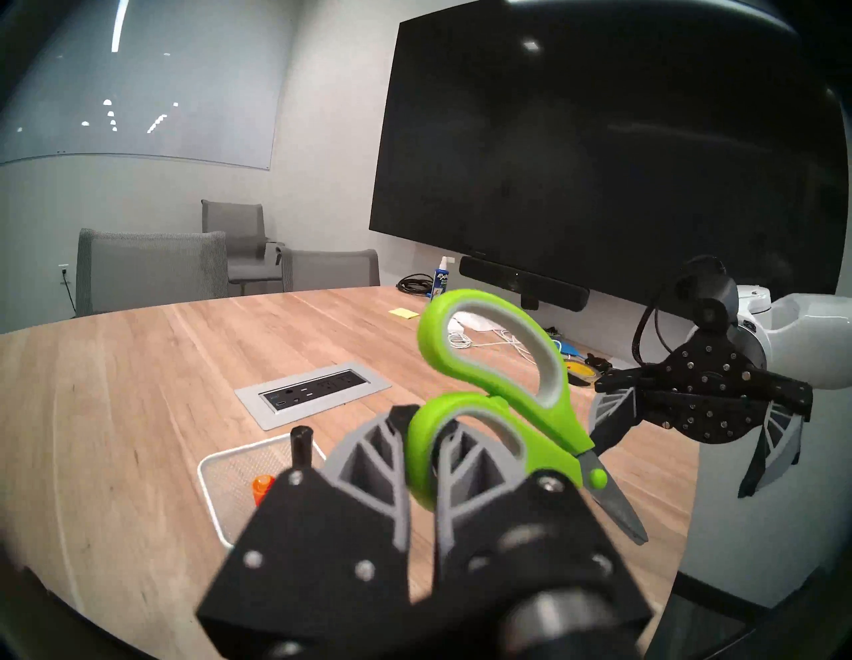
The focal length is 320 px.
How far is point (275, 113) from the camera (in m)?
2.226
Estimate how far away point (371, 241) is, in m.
1.719
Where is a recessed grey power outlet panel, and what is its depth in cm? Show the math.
Pixel: (313, 391)
Endpoints: (248, 410), (380, 377)
Apparent size = √((380 − 248)² + (410 − 377)²) = 136 px
True size ≈ 24.2 cm
Depth = focal length × true size / apparent size = 320 × 24.2 / 136 = 56.9 cm
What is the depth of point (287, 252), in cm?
107.2
